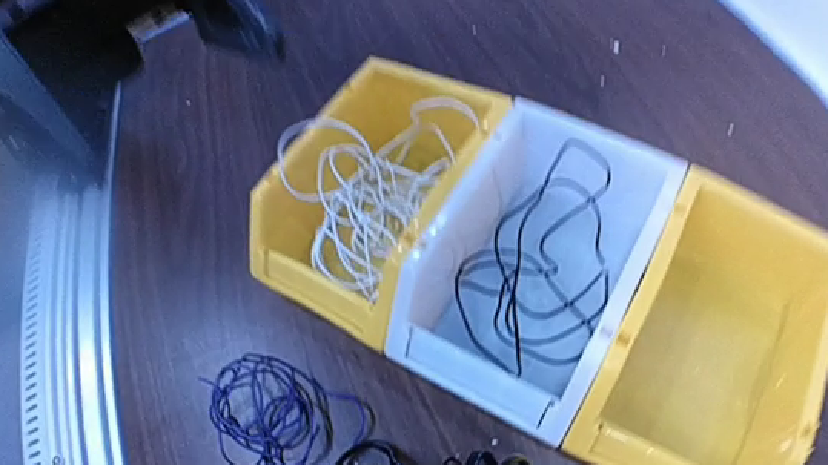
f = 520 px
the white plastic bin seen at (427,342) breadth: 12cm
